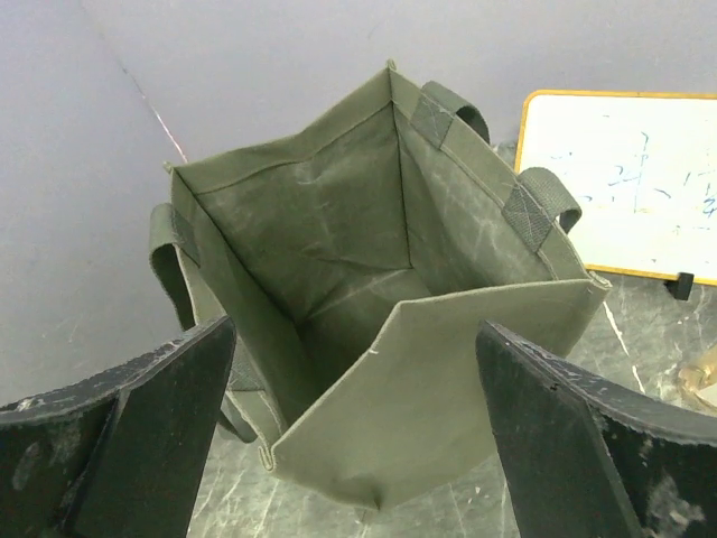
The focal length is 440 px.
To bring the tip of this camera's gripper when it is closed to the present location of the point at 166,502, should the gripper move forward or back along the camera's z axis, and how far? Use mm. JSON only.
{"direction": "back", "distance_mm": 50}

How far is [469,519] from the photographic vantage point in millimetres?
425

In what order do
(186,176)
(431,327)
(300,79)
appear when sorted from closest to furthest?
(431,327) < (186,176) < (300,79)

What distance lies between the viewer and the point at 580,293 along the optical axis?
0.227 meters

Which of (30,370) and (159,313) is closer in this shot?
(30,370)

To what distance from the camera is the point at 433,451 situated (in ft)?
1.177

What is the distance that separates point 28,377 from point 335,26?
490 mm

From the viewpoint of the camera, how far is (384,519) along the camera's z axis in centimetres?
43.8

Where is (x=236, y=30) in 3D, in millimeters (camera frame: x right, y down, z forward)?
(-146, -294, 530)

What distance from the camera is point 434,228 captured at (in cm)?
41.2

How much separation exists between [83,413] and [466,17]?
1.979ft

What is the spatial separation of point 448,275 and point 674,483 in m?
0.388

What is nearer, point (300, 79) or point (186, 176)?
point (186, 176)

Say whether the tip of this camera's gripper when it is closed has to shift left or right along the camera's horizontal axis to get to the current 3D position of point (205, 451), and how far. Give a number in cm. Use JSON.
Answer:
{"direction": "left", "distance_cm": 4.5}

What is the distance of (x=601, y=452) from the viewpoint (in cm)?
7.1

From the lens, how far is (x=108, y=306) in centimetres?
45.1

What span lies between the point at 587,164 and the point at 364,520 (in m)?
0.473

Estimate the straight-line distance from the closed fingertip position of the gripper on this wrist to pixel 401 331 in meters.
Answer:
0.076

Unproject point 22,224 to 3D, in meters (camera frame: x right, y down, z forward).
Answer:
(-0.279, -0.040, 0.363)

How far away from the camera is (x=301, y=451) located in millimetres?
239

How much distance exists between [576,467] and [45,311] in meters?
0.425

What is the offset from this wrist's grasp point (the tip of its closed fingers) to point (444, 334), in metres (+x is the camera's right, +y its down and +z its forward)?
(0.046, 0.015, 0.090)

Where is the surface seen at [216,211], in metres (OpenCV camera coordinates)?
(-0.118, -0.051, 0.368)

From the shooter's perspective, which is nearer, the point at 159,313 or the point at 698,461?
the point at 698,461

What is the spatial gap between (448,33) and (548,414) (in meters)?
0.574

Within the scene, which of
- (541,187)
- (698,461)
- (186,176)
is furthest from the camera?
(186,176)

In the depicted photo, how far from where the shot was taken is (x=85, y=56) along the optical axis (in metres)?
0.474
